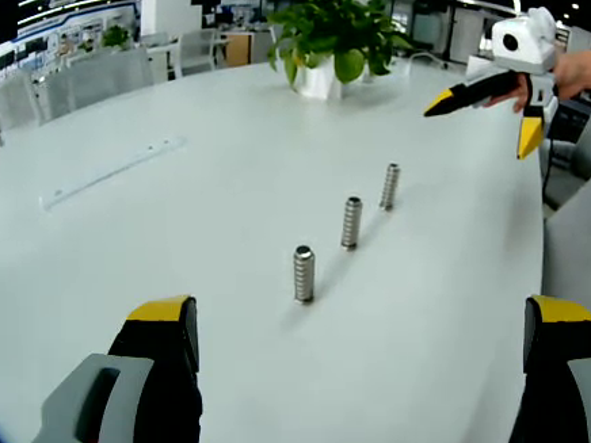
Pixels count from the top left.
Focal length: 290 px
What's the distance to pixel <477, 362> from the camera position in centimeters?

~18 cm

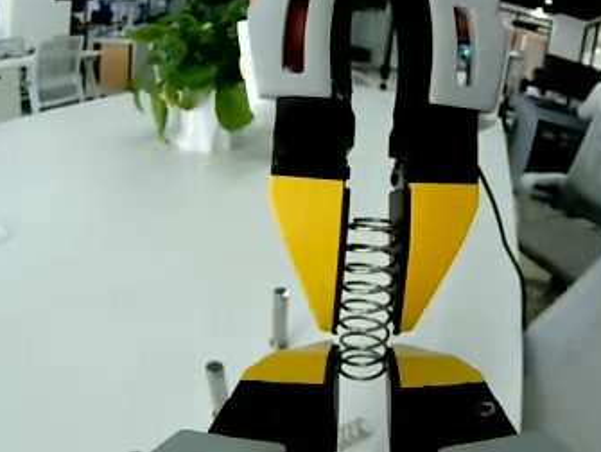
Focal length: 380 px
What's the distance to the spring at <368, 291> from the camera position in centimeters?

~11 cm

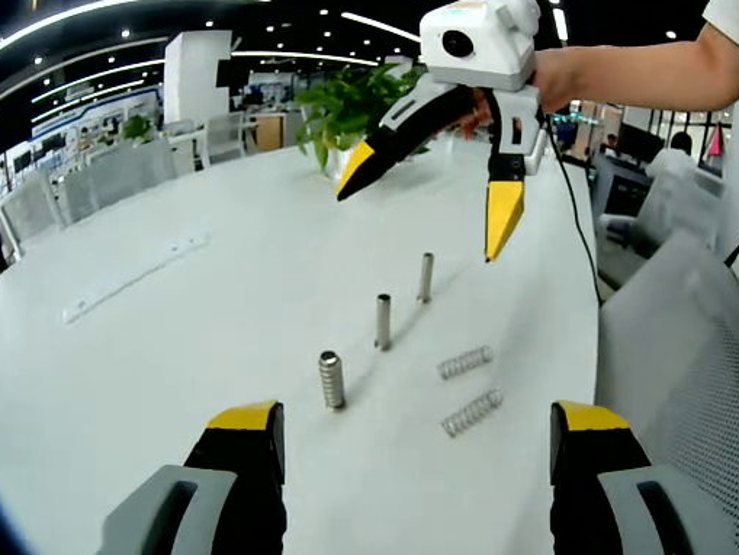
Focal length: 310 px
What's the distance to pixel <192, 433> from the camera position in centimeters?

~20 cm

